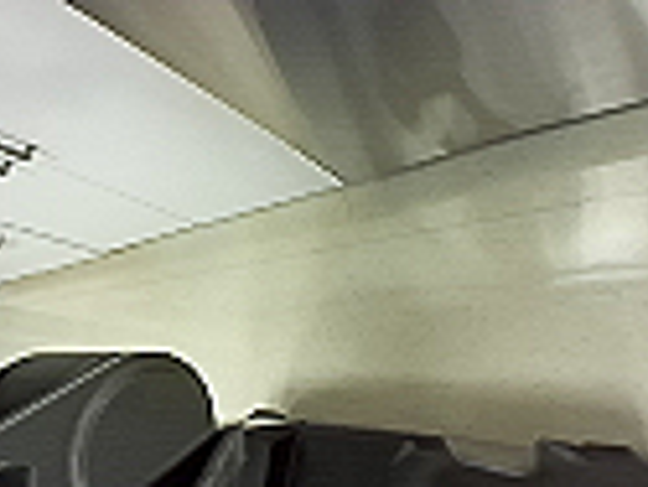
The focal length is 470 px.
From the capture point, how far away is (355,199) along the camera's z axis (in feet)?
3.47

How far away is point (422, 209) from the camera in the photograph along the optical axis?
37.12 inches

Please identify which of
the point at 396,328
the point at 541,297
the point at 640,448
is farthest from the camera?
the point at 396,328

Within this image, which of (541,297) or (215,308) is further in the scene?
(215,308)

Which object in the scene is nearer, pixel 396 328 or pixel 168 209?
pixel 396 328

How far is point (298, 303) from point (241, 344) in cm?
19.6

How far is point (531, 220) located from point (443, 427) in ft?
1.27

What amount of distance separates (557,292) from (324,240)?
19.55 inches

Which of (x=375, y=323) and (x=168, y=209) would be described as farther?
(x=168, y=209)

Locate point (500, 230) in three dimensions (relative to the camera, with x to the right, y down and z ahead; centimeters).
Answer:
(31.4, -2.3, 84.2)

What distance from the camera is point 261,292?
115.3cm

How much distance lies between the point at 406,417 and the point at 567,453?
426 mm

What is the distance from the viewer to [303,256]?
3.618 ft

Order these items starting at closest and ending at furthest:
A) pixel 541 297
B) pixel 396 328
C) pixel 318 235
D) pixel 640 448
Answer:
pixel 640 448 < pixel 541 297 < pixel 396 328 < pixel 318 235

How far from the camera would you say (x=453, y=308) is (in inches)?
33.60

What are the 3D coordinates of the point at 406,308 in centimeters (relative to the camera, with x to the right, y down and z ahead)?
(15.9, 12.5, 90.4)

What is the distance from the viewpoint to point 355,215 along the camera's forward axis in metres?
1.04

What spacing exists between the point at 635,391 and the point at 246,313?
805 mm

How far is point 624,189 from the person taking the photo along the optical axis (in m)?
0.75

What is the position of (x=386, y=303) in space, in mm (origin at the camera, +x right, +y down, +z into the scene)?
(123, 119, 934)

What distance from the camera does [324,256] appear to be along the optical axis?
41.89 inches

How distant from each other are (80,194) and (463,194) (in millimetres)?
842

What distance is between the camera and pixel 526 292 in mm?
795
